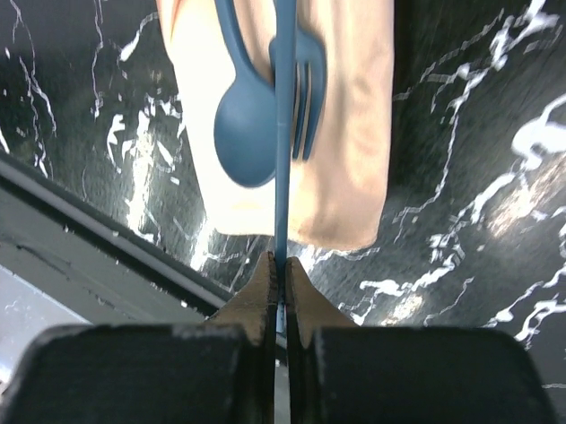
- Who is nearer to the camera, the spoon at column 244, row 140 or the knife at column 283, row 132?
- The knife, I think.
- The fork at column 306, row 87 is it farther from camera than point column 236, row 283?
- no
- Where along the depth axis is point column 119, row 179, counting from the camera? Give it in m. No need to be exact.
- Approximately 0.23m.
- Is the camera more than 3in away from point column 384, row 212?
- yes
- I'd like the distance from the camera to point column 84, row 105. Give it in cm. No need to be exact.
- About 20cm from the camera.
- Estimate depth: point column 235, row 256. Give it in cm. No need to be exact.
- It's about 22cm away.
